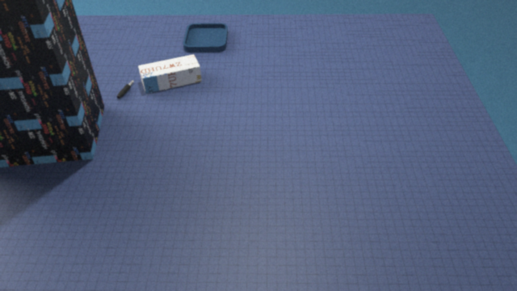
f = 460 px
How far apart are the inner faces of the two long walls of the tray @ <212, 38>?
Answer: about 6.3 cm
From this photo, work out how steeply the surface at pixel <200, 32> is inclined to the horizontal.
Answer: about 0°
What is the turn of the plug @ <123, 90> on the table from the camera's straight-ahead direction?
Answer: about 19°
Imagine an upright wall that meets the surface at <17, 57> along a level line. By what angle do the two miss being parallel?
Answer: about 0°
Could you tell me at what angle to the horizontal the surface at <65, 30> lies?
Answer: about 90°
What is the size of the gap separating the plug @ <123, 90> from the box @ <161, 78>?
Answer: about 1.1 cm
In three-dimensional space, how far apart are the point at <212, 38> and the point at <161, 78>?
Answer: about 15.4 cm
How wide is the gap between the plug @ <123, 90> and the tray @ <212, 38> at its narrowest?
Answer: about 11.0 cm
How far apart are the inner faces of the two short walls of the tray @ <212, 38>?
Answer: about 7.2 cm
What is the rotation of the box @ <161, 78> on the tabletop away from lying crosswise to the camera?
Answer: about 20°
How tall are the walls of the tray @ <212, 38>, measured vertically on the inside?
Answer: about 0.8 cm
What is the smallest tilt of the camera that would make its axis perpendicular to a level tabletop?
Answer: about 47°
